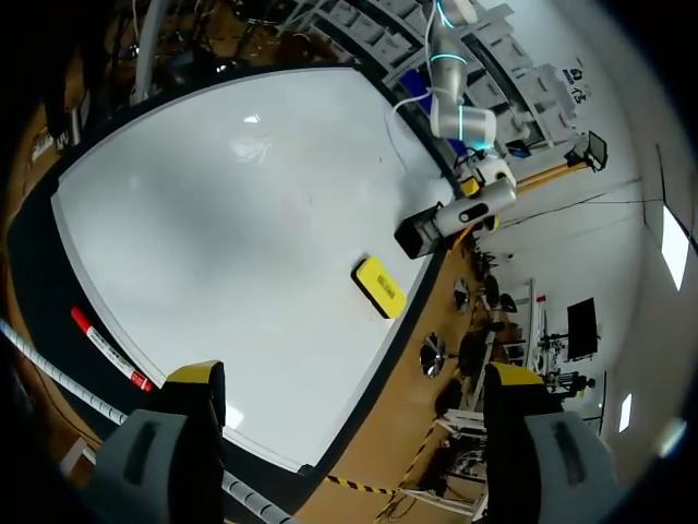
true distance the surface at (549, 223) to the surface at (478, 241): 101 cm.
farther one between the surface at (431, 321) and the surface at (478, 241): The surface at (478, 241).
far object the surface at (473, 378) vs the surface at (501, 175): The surface at (473, 378).
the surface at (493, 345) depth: 244 cm.
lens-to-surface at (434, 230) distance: 41 cm.
